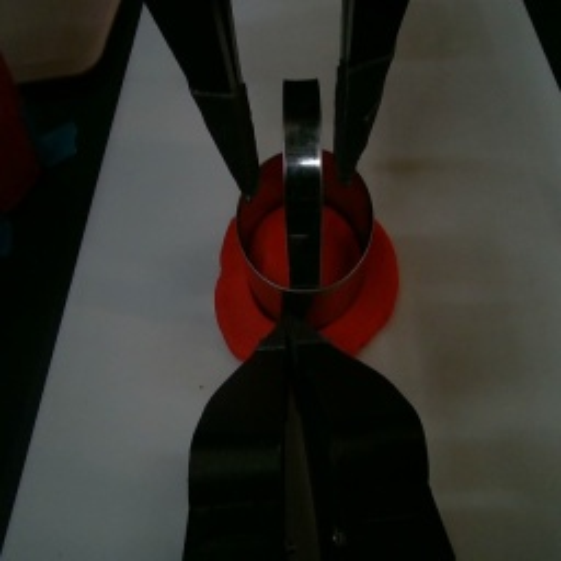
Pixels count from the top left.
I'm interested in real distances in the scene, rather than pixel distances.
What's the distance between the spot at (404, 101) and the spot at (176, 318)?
0.155 m
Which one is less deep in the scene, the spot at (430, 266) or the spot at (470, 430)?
the spot at (470, 430)
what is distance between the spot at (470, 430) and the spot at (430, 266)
0.056 m
